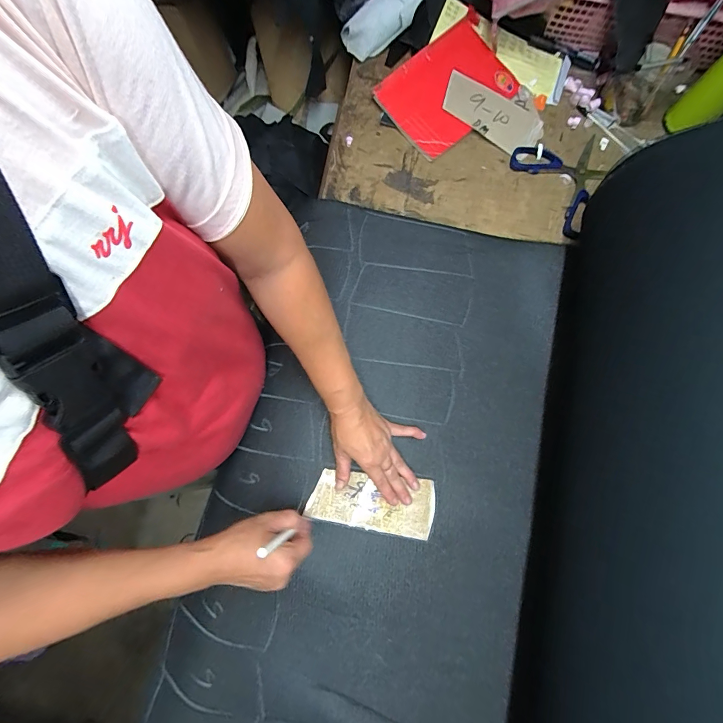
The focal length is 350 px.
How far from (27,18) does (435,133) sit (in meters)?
0.541

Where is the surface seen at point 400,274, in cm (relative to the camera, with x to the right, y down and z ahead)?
(5.8, -12.9, 52.1)

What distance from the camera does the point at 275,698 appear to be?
16.47 inches

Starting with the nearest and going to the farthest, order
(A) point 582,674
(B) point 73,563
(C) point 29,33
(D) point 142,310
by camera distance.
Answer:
(C) point 29,33 → (D) point 142,310 → (B) point 73,563 → (A) point 582,674

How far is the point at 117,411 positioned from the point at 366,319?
0.340 m

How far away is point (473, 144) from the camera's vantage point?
1.853 feet

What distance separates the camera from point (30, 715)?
101.5cm

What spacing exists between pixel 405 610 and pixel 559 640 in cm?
32.3

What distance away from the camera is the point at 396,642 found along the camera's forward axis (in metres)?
0.430

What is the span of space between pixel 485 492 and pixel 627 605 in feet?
1.139

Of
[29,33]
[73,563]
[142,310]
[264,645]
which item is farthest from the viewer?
[264,645]

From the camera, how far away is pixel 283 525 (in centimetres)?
38.2

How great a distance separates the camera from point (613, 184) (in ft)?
1.427

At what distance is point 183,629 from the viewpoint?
0.467 m

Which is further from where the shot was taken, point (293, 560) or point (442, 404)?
point (442, 404)

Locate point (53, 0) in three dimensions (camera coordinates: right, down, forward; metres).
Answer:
(-0.121, -0.141, 0.138)

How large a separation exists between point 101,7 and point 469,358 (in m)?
0.463

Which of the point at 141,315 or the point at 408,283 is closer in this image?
the point at 141,315

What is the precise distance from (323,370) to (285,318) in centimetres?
7.6

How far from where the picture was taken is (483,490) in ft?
1.519

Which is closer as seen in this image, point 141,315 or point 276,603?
point 141,315

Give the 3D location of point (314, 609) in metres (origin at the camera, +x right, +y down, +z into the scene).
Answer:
(-0.059, 0.307, 0.436)

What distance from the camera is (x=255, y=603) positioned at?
440 millimetres
